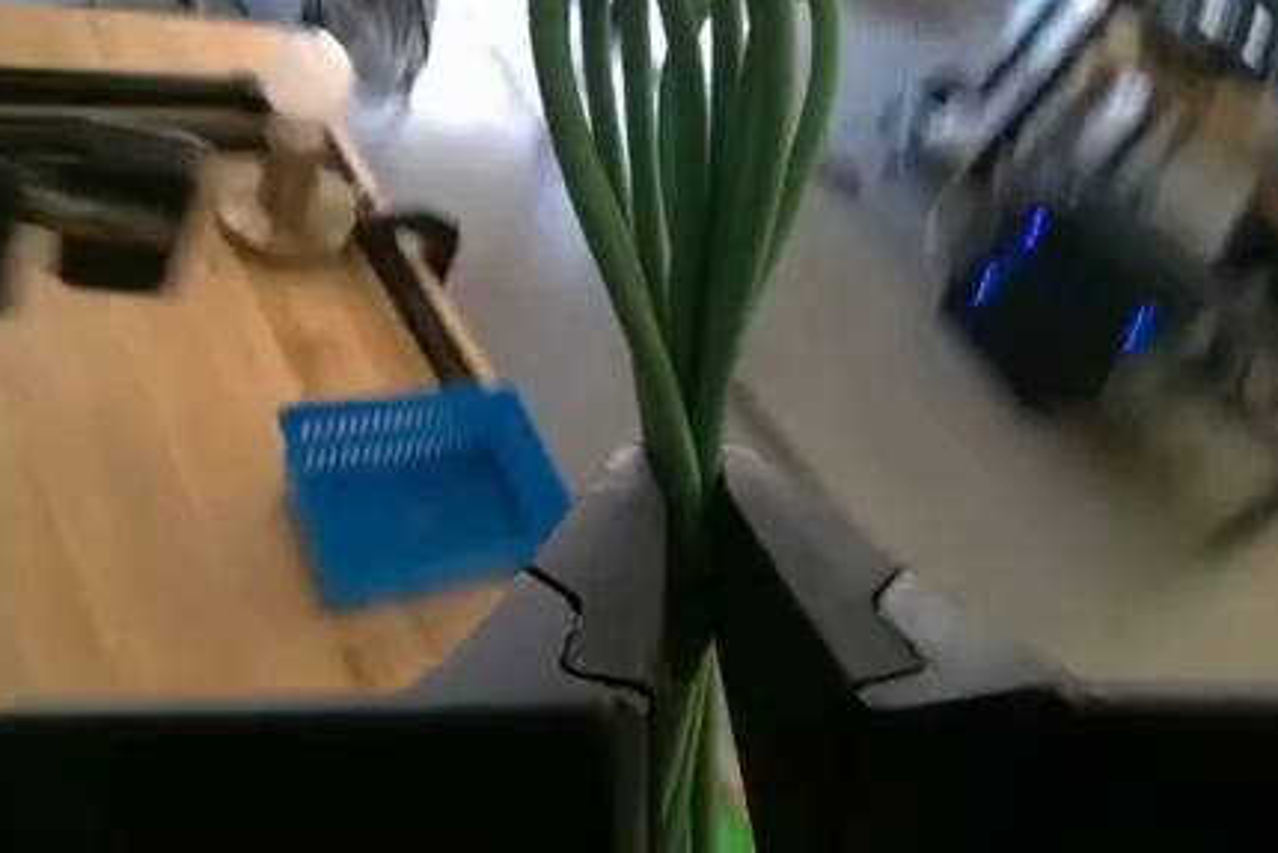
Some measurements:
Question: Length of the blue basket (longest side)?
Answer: 6.2 inches.

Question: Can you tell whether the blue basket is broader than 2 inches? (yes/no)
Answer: Yes.

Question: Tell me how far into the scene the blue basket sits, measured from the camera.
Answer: 23.6 inches.

